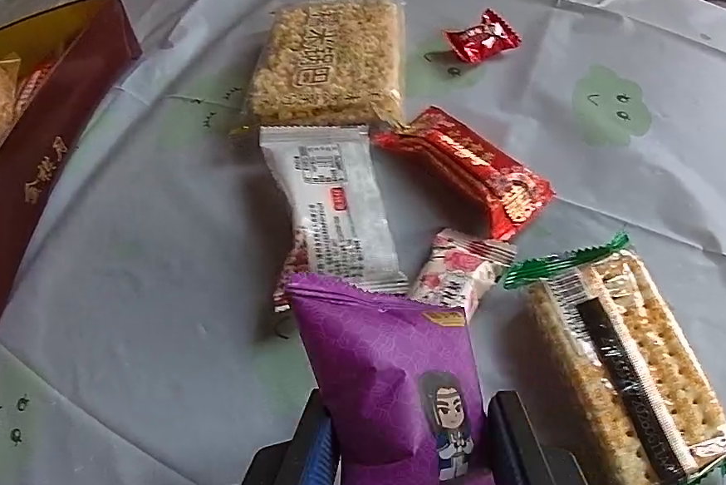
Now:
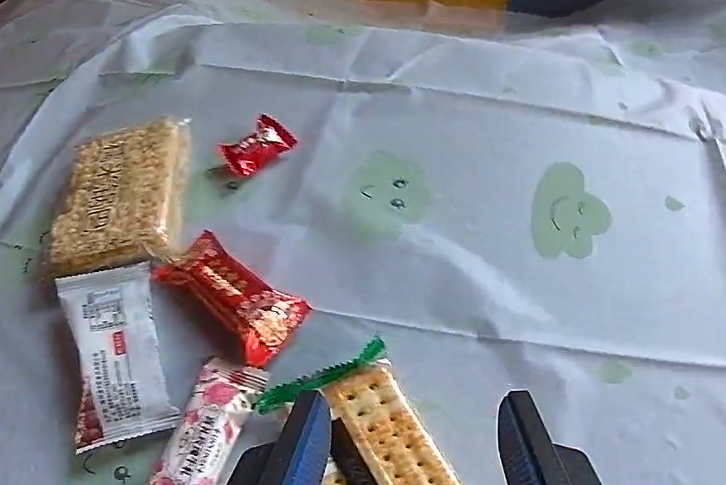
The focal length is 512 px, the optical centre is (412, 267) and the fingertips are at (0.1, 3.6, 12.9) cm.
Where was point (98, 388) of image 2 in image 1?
[315, 240]
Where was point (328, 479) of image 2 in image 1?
[583, 359]
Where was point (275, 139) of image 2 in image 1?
[501, 34]
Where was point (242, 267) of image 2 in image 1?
[485, 141]
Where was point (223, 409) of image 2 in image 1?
[470, 276]
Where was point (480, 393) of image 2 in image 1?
[706, 301]
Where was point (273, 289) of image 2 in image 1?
[522, 166]
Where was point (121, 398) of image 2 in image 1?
[343, 255]
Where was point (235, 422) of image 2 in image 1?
[477, 293]
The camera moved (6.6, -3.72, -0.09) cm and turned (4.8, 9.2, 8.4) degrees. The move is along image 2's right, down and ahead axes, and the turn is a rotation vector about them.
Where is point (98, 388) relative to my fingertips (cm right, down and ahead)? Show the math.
Match in image 1: (315, 240)
Lens distortion: too large to triangulate
Depth: about 18.1 cm
Right of the camera: about -13.2 cm
Down from the camera: about 5.0 cm
Offset = (right, down, depth) - fingertips = (-13.2, 5.0, 18.1) - (0.1, 3.6, 12.9) = (-13.3, 1.4, 5.2) cm
Would the fingertips close on that exact spot? no
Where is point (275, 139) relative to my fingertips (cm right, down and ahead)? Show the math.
Match in image 1: (501, 34)
Lens distortion: too large to triangulate
Depth: about 27.7 cm
Right of the camera: about -7.8 cm
Down from the camera: about -7.3 cm
Offset = (right, down, depth) - fingertips = (-7.8, -7.3, 27.7) - (0.1, 3.6, 12.9) = (-7.9, -10.9, 14.8) cm
Would the fingertips close on that exact spot? no
